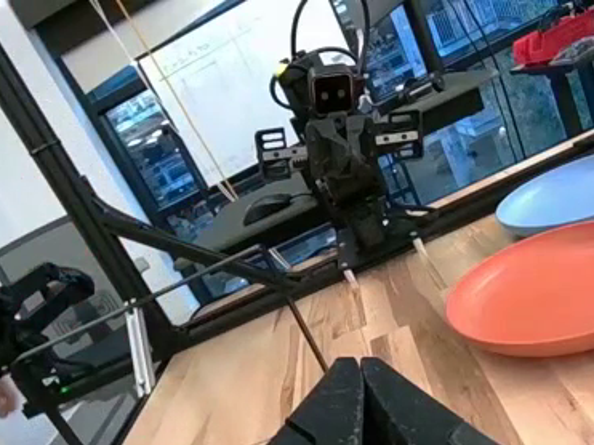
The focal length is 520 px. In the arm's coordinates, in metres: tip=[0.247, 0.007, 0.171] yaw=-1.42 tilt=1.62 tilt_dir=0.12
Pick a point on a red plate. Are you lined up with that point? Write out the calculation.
Red plate: pixel (578, 287)
Where the gripper would land if lowered vertically: below the image
Gap right in the image ~ 0.165 m
Gap up in the image ~ 0.331 m
Image right, in the arm's axes = (cos(yaw), sin(yaw)) = (cos(-1.42), sin(-1.42)) = (0.150, -0.989)
Image up, in the arm's axes = (-sin(yaw), cos(yaw)) = (0.989, 0.150)
Move = gap right * image right + gap up * image up = 0.165 * (0.150, -0.989) + 0.331 * (0.989, 0.150) = (0.352, -0.114) m
Goal = tip + move = (0.247, 0.007) + (0.352, -0.114) = (0.599, -0.107) m
Length of the move = sqrt(0.352**2 + (-0.114)**2) = 0.370 m
Lined up (within 0.02 m)? 0.370 >= 0.02, so no
